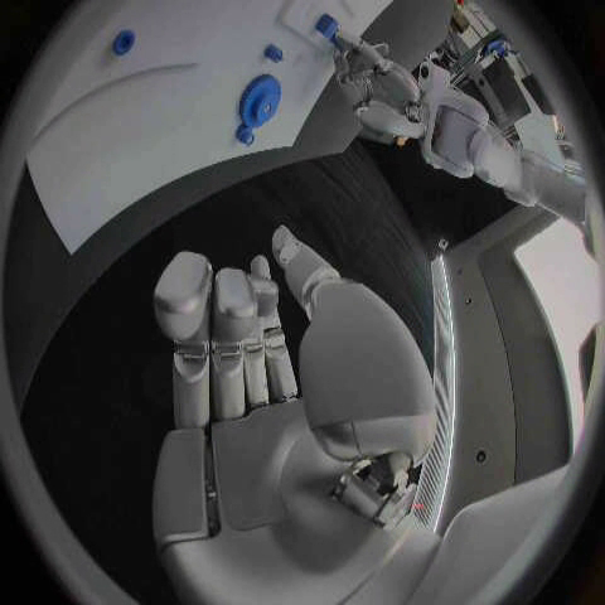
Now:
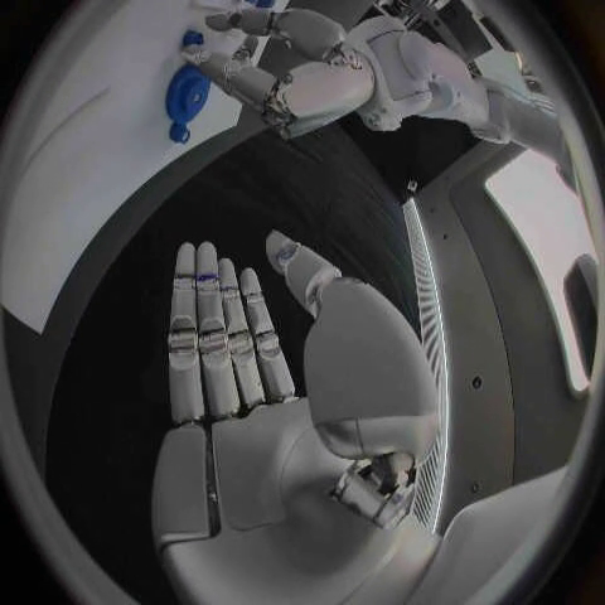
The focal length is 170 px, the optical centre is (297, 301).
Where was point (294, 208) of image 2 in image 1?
[327, 240]
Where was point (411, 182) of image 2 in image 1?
[442, 240]
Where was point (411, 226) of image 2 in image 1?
[437, 283]
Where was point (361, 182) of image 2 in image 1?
[394, 230]
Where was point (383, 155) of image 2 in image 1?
[418, 208]
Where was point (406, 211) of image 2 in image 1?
[434, 267]
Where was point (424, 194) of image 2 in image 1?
[453, 255]
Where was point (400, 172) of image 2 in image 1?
[433, 229]
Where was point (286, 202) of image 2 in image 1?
[321, 232]
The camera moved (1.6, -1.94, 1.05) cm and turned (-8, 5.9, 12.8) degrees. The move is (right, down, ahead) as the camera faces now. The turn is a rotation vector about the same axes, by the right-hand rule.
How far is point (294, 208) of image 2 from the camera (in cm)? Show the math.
Same point in image 1: (327, 240)
Lens distortion: too large to triangulate
Estimated depth ≈ 92.4 cm
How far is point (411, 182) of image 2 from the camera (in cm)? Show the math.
Same point in image 1: (442, 240)
Lens distortion: too large to triangulate
Estimated depth ≈ 212.7 cm
